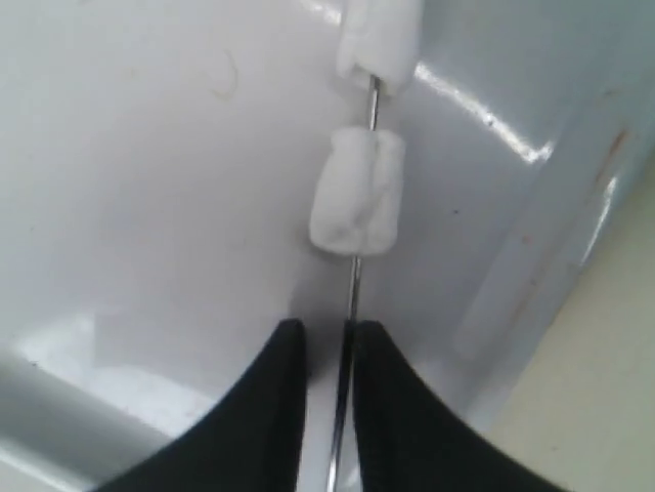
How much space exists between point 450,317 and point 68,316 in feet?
0.295

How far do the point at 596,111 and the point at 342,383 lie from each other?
3.48 inches

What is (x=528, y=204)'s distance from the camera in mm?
122

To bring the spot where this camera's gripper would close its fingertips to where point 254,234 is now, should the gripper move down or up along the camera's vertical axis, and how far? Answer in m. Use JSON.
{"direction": "up", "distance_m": 0.029}

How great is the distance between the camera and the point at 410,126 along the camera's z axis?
119 mm

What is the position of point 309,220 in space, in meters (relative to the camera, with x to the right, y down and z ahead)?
(-0.004, -0.001, 0.119)

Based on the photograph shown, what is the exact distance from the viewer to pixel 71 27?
11.2 centimetres

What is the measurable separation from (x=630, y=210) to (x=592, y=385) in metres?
0.045

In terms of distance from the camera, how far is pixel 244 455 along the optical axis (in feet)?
0.212

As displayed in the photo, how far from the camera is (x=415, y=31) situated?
10.3 cm

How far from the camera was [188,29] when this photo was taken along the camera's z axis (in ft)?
0.373

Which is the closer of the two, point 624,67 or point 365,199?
point 365,199

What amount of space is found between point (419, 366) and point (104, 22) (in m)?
0.107

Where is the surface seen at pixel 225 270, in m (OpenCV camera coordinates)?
(-0.023, 0.011, 0.118)

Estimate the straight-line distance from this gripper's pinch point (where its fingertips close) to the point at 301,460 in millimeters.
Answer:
25

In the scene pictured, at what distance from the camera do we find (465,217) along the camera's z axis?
4.78 inches

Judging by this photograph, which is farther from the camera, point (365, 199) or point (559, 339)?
point (559, 339)

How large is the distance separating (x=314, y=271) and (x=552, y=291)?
0.059 meters

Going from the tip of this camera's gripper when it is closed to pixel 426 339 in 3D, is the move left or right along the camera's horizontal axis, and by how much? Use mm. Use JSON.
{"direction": "right", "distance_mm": 23}

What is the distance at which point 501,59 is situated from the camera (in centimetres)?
12.0

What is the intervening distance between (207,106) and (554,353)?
0.104 meters

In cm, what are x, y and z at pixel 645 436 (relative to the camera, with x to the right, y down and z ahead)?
(8.3, 5.5, 13.1)

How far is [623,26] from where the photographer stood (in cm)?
12.2

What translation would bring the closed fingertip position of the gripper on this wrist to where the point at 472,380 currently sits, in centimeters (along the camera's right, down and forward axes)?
(3.4, 0.7, 0.5)
